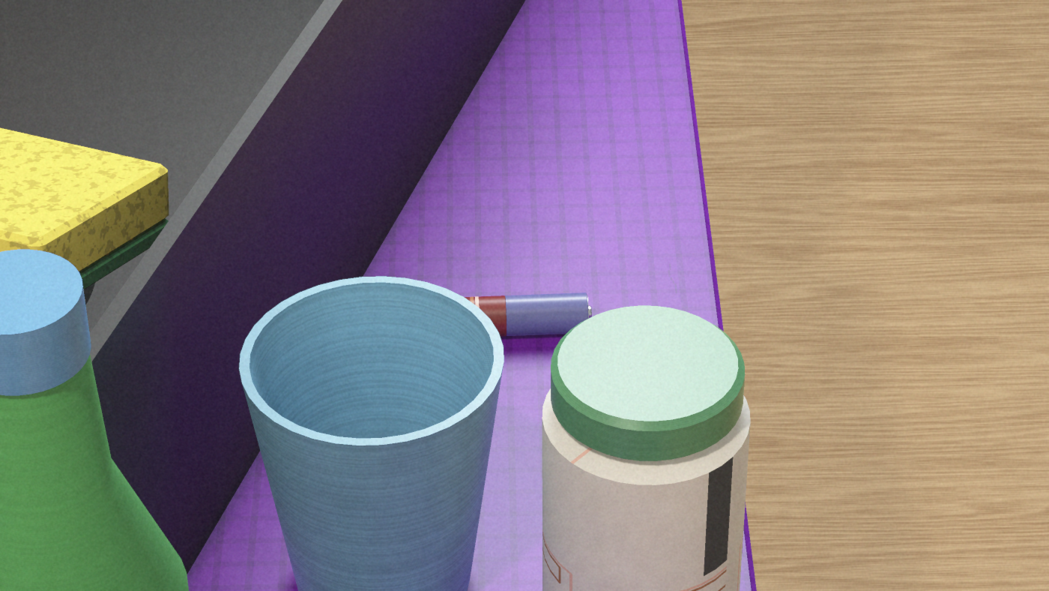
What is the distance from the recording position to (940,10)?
266.7cm

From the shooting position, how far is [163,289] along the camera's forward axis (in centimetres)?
76.1

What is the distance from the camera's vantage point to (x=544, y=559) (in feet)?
2.574

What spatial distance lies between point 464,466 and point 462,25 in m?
0.292

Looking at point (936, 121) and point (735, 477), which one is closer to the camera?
point (735, 477)

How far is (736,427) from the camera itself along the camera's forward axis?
747mm

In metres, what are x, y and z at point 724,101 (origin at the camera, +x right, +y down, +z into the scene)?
(0.195, -0.189, 2.538)

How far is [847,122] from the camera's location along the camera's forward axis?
8.230 ft

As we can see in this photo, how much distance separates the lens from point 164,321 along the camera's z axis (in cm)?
76.6

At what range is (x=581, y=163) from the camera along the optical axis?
3.279 feet

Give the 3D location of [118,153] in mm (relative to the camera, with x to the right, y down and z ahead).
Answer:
(-156, -55, 1001)

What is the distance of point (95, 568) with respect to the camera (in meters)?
0.593

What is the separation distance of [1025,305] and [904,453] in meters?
0.233

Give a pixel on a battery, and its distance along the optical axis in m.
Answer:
(534,313), 0.908 m

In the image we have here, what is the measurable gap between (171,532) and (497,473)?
0.116 metres

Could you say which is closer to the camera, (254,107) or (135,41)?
(254,107)

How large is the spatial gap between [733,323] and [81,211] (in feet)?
4.901

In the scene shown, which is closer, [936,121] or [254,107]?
[254,107]

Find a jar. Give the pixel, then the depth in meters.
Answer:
(644, 455), 0.729 meters
